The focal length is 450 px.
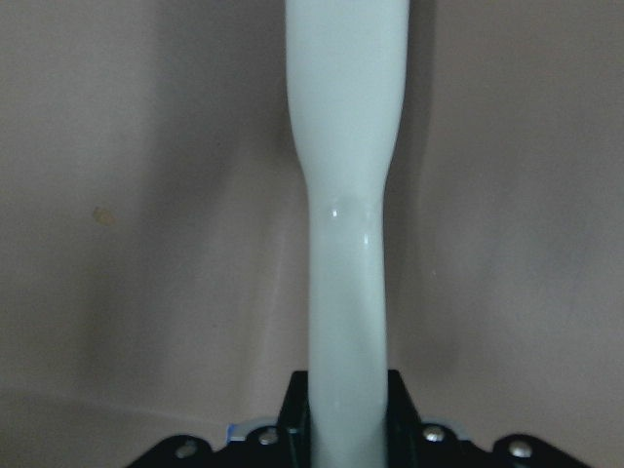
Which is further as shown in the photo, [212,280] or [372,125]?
[212,280]

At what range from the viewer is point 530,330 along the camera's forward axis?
207 mm

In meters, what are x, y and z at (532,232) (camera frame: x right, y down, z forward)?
(0.097, -0.002, 0.201)

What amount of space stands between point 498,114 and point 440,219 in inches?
2.03

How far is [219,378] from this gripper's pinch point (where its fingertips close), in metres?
0.077

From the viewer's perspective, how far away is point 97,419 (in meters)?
0.215

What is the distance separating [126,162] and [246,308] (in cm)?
8.4

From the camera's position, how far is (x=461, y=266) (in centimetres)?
20.4

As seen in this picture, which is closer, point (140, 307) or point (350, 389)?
point (350, 389)

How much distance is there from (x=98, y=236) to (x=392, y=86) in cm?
14.4

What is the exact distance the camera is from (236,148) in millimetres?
198

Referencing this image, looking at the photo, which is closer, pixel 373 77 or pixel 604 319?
pixel 373 77

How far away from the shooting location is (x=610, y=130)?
0.641 feet

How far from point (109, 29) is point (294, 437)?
0.591 feet

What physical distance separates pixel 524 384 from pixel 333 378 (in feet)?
0.398

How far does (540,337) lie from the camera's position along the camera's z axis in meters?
0.207

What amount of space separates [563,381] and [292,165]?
16.0 cm

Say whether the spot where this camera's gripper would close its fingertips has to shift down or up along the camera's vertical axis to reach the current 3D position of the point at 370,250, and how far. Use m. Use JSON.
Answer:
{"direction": "up", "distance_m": 0.053}

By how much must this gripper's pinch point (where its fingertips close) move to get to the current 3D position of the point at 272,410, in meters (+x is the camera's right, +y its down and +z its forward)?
(-0.032, 0.025, 0.053)

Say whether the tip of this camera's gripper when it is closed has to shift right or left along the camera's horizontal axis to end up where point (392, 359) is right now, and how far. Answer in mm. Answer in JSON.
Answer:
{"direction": "right", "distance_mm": 24}

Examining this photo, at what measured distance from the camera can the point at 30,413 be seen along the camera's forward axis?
21.5 centimetres

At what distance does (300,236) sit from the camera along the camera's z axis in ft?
0.665

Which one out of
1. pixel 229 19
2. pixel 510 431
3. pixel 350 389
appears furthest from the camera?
pixel 510 431

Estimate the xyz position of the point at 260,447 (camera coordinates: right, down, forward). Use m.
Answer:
(-0.013, 0.051, 0.109)

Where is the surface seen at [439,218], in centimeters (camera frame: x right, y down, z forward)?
(5.5, -0.8, 20.1)

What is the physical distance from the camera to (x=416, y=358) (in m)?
0.209

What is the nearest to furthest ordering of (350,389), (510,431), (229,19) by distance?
(350,389) < (229,19) < (510,431)
